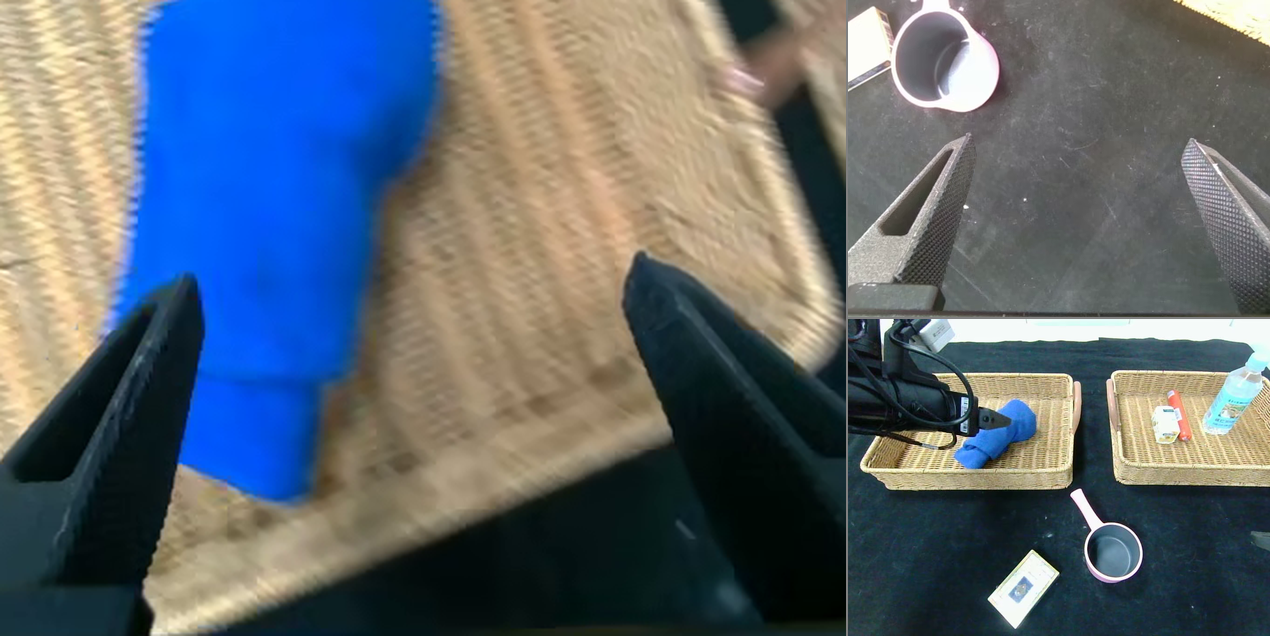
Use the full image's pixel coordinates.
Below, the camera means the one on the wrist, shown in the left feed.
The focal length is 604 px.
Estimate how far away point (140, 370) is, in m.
0.097
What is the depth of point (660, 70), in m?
0.236
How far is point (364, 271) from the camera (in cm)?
21.3
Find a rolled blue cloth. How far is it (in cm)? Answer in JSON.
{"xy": [284, 177], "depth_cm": 20.1}
